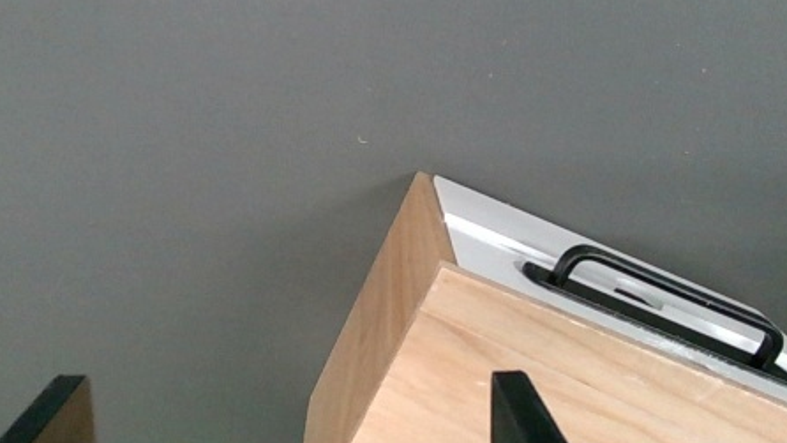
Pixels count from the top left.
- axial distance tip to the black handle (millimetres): 290
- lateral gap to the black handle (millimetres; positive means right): 303
